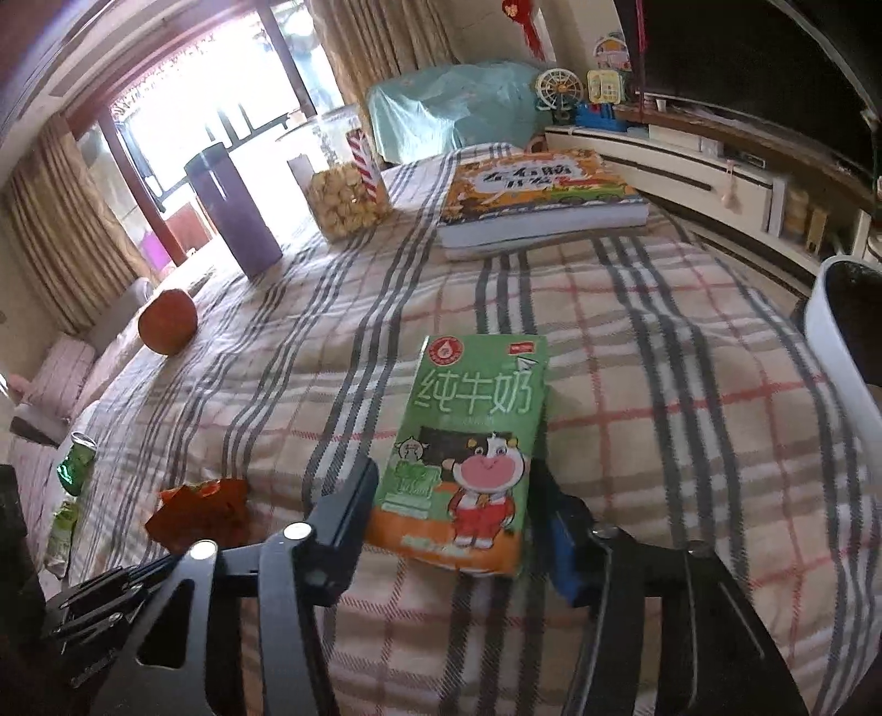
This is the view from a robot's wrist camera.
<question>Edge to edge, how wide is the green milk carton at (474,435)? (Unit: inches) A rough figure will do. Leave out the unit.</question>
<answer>2</answer>
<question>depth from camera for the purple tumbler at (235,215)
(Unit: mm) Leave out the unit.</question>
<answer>329</answer>
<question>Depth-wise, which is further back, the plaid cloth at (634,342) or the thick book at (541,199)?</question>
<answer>thick book</answer>
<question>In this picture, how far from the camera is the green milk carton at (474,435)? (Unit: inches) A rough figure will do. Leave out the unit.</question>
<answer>4</answer>
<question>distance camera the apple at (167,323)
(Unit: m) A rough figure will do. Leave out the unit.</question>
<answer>0.32</answer>
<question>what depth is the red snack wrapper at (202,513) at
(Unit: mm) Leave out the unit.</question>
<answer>116</answer>
